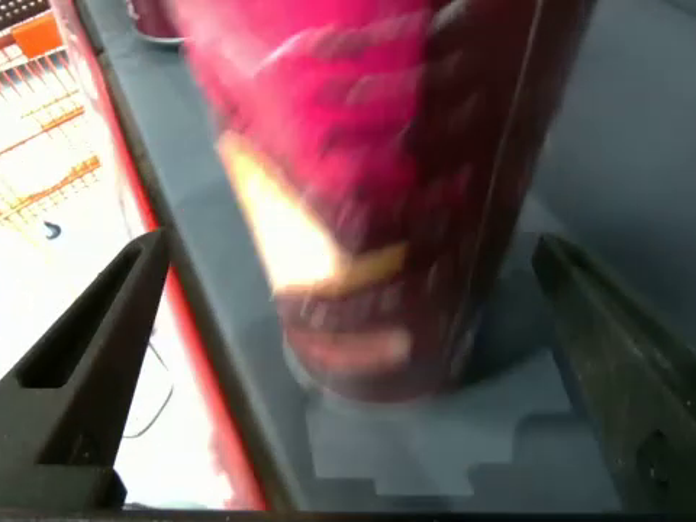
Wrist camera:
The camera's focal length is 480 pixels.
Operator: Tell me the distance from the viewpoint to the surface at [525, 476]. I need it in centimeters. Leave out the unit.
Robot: 15.5
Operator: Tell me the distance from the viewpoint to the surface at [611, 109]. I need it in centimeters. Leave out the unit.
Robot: 24.9
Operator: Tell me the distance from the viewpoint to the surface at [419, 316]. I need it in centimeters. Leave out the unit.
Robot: 10.9
